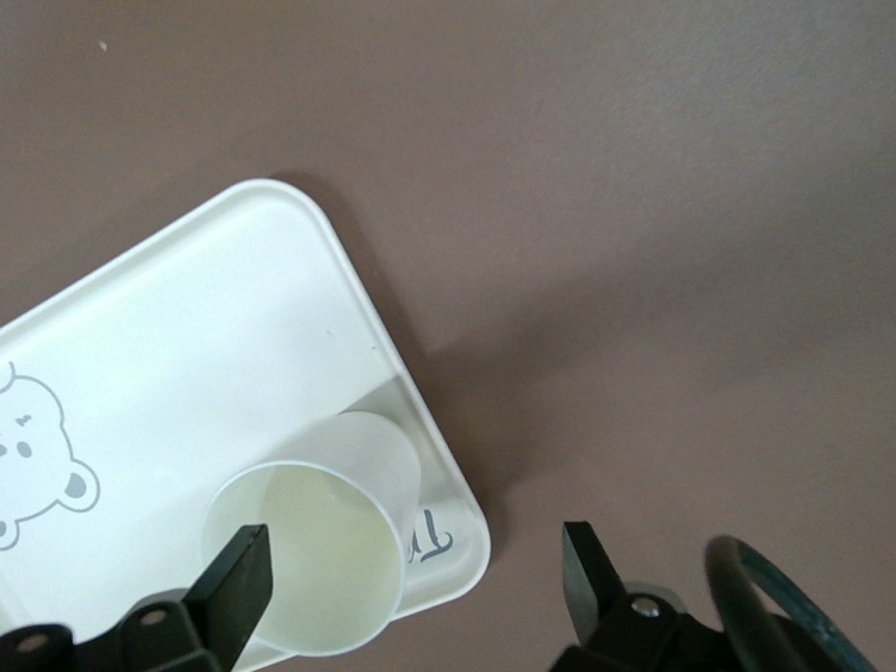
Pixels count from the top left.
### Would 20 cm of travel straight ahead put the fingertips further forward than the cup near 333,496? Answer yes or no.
yes

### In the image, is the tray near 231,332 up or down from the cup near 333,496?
up

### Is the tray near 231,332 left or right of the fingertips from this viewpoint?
left

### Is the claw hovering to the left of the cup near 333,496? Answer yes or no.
no

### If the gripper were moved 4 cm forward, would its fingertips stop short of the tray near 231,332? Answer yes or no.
yes

